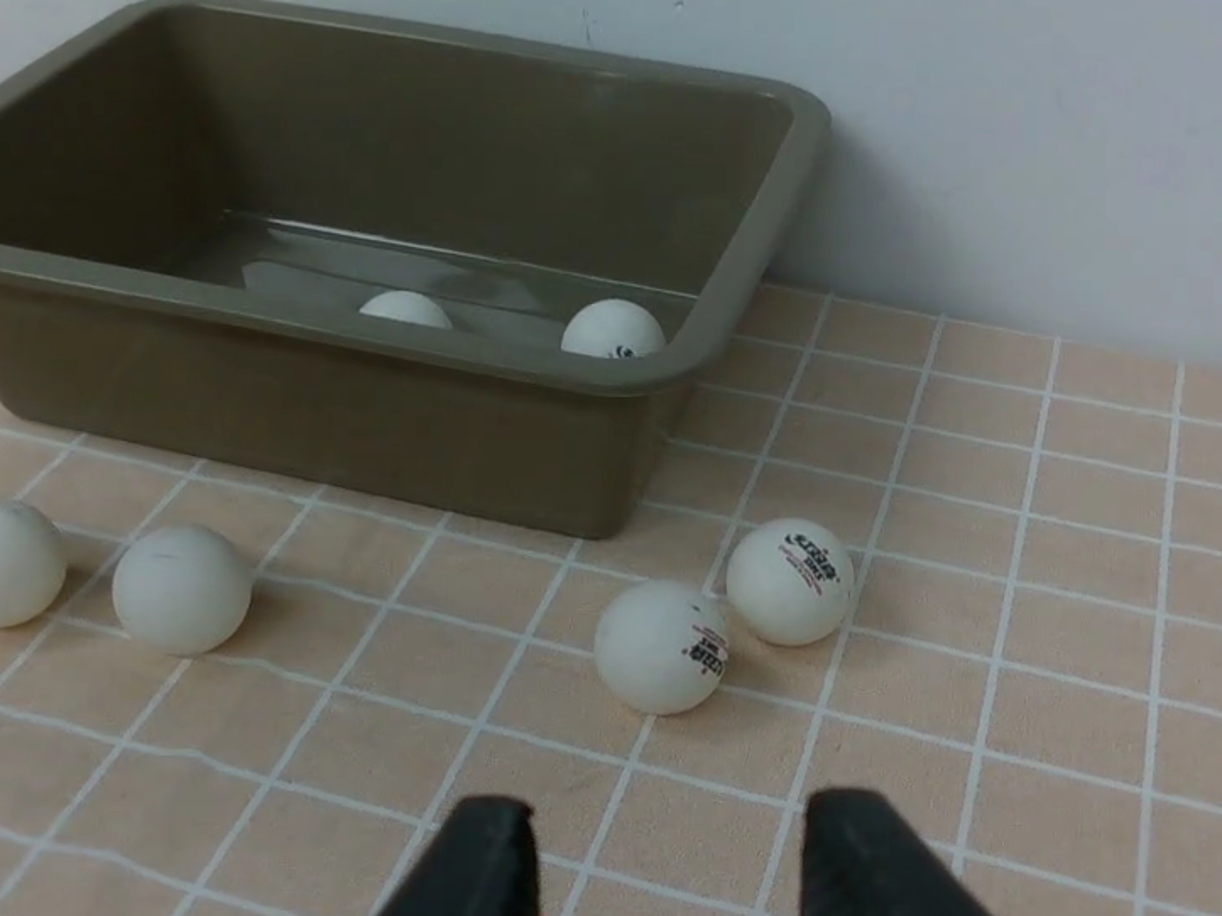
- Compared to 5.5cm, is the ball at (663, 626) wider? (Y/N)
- N
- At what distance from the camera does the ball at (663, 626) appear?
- 44.5cm or so.
